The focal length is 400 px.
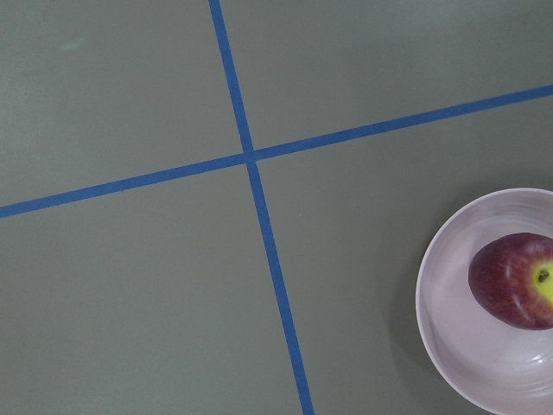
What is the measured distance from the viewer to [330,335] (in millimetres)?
367

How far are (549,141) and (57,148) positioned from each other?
46.5cm

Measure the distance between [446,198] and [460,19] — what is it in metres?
0.176

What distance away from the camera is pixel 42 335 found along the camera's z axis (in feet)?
1.185

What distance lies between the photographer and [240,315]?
36.7 cm

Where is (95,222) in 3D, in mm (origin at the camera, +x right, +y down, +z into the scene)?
(-166, 12, 369)

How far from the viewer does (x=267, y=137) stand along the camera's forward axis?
378 mm

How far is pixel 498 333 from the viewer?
36.5 cm

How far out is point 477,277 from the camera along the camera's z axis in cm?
33.5

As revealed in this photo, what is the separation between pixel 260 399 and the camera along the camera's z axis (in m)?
0.362

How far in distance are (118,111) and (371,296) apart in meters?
0.292

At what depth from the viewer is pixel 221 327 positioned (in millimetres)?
365

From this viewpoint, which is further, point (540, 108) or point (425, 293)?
point (540, 108)

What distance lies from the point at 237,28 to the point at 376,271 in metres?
0.265

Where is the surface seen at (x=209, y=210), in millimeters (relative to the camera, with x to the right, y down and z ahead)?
(-62, 1, 372)

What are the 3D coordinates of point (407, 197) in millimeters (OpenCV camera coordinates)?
(123, -11, 377)

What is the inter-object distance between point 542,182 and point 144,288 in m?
0.386

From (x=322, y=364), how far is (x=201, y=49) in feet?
1.032

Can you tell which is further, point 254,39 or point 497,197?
point 254,39

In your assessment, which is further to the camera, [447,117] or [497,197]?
[447,117]

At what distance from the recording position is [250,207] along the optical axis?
373 mm
